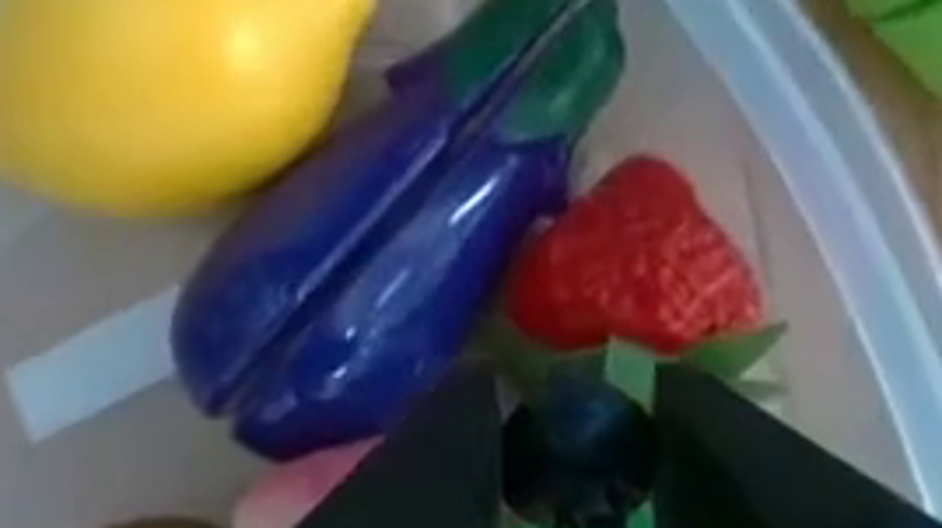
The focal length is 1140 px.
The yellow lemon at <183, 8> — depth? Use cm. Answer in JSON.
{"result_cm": 13.7}
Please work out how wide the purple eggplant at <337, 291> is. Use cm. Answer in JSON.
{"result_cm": 2.9}
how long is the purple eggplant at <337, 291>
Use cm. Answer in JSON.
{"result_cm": 7.1}
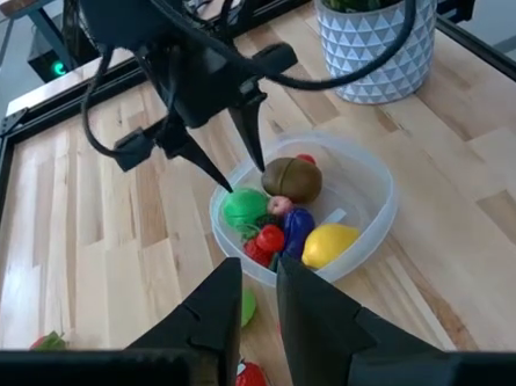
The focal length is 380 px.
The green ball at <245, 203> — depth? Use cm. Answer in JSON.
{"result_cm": 38.0}
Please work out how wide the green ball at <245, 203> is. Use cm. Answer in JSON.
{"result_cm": 4.7}
